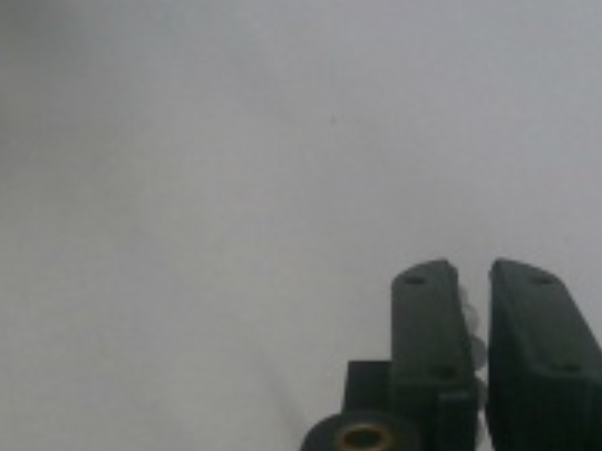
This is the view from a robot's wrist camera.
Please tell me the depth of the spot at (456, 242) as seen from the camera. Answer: About 24 cm from the camera.
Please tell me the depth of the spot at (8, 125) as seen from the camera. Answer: About 27 cm from the camera.
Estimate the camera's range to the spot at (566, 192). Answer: About 25 cm.
